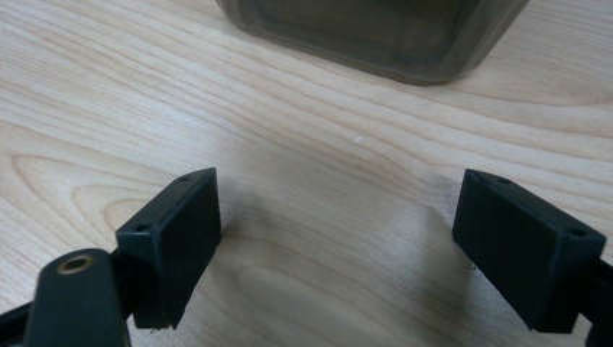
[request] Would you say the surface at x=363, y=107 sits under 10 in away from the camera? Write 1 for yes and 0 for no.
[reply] 1
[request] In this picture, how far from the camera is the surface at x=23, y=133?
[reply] The range from the camera to the surface at x=23, y=133 is 4.8 in.
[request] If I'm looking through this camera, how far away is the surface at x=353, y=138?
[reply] The z-distance from the camera to the surface at x=353, y=138 is 4.7 in.
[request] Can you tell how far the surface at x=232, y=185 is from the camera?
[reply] The surface at x=232, y=185 sits 4.4 in from the camera.
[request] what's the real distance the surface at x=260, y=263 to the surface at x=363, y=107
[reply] A straight line from the surface at x=260, y=263 to the surface at x=363, y=107 would be 2.9 in long.
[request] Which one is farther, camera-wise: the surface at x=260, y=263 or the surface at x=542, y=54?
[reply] Between the surface at x=260, y=263 and the surface at x=542, y=54, the object deeper in the scene is the surface at x=542, y=54.
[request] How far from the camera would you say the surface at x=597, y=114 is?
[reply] Looking through the camera, the surface at x=597, y=114 is about 4.9 in away.
